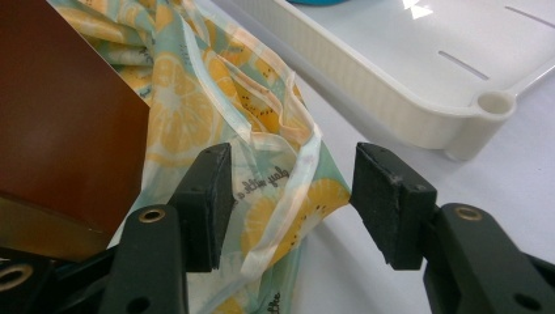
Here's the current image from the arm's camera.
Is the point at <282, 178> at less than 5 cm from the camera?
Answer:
No
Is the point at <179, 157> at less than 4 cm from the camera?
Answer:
No
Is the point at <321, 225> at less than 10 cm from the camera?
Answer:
No
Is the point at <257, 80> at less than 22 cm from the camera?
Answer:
Yes
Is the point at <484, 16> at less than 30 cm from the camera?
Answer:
Yes
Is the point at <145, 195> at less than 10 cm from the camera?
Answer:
Yes
